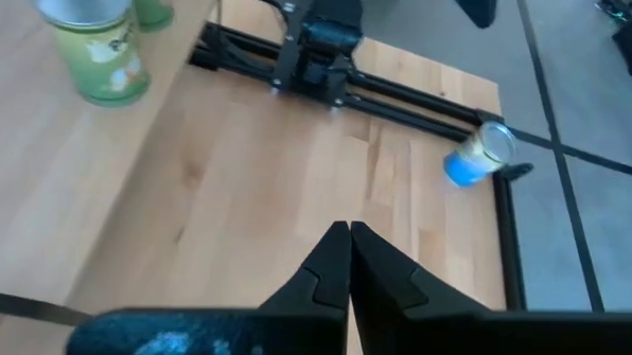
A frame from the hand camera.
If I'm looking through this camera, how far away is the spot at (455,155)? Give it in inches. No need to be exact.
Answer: 23
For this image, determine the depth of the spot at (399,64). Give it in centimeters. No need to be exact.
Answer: 69
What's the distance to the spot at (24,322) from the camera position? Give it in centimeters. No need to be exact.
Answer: 35
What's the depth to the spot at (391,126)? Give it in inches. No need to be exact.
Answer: 24
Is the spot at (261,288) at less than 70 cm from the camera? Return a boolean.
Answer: True
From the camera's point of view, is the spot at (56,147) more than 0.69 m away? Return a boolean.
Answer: False
